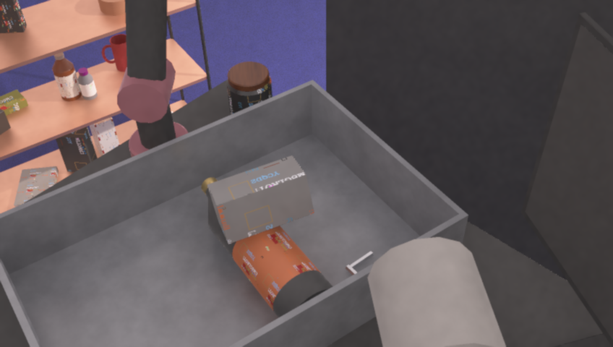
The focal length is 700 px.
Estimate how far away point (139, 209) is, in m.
1.184
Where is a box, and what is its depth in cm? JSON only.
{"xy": [261, 199], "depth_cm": 100.3}
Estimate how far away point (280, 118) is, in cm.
125.1
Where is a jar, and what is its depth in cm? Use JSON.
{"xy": [248, 85], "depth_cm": 126.5}
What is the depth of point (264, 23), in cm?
323.0
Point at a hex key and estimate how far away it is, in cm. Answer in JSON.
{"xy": [358, 262], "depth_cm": 109.6}
